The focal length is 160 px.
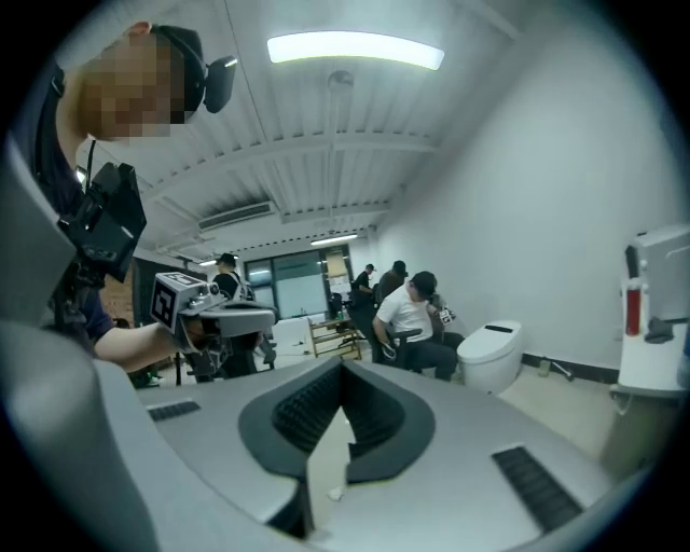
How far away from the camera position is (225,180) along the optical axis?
1.848 m

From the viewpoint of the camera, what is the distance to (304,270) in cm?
456.9

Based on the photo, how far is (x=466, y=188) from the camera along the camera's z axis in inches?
59.18

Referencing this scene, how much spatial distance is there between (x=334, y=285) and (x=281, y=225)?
2.139 m

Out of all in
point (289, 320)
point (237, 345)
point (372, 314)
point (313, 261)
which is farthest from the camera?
point (313, 261)

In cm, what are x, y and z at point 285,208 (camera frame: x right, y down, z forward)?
(-117.1, -131.7, 302.5)

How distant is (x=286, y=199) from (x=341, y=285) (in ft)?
8.875

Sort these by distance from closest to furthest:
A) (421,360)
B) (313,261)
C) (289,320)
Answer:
(421,360) → (289,320) → (313,261)

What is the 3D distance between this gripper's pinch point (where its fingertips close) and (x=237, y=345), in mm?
187

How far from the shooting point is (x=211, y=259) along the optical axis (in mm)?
3610

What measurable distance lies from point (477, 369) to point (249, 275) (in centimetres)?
513.6

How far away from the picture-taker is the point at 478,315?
1.648 m

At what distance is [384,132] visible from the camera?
1638 mm

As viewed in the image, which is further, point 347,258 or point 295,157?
point 347,258

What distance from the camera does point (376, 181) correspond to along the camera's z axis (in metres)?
2.702

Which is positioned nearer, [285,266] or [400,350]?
[400,350]

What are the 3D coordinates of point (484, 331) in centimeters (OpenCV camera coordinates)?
(128.2, 52.2, 115.9)

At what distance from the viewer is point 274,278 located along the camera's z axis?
444.5cm

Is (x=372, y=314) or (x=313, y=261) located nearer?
(x=372, y=314)

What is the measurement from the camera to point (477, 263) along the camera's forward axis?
62.80 inches

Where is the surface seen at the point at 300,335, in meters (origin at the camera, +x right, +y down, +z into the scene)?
(-1.097, 1.561, 3.894)

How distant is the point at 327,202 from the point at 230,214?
71.73 inches

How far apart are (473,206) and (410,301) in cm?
139.5

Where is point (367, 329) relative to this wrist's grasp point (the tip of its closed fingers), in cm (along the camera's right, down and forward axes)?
(21.4, 43.5, 127.8)

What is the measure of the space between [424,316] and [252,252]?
4744 millimetres

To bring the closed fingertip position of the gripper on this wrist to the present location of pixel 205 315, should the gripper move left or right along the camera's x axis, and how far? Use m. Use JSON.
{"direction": "left", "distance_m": 0.154}

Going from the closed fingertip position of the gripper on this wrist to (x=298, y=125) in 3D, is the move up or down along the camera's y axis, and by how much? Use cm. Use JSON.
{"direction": "up", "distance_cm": 169.3}
